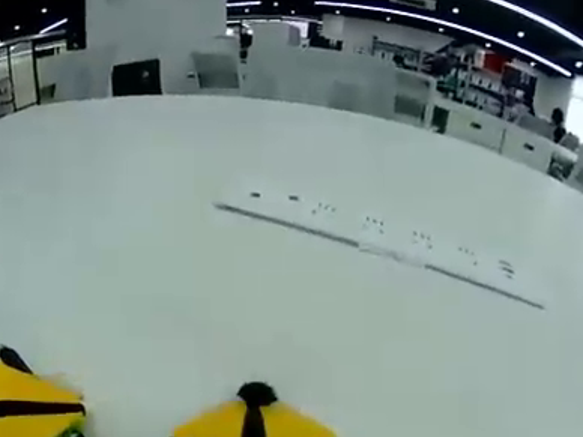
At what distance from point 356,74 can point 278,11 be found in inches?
205.28

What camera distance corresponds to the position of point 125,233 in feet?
0.702

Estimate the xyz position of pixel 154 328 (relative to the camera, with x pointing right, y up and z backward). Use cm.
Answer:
(-6.9, -5.5, -14.3)

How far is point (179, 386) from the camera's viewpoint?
0.381 feet

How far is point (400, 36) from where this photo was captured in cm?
463.5

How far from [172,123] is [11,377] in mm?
526

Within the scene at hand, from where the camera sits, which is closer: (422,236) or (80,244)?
(80,244)

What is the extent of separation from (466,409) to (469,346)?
43 millimetres

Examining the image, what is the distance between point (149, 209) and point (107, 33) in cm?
290.4

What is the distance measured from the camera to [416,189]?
13.30 inches

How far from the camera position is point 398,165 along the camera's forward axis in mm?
407

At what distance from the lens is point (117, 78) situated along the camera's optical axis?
6.614 feet

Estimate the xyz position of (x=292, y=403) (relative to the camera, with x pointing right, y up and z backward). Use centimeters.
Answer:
(0.2, -7.7, -11.7)

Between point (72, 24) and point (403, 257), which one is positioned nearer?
point (403, 257)

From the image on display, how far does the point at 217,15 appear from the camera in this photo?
2591 mm

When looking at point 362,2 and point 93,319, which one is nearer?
point 93,319

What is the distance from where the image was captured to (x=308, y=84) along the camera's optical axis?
0.880m

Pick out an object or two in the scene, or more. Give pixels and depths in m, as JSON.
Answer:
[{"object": "desk", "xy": [141, 278], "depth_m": 0.173}, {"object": "strap", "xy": [254, 394], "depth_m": 0.110}, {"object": "power strip", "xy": [382, 235], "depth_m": 0.244}]
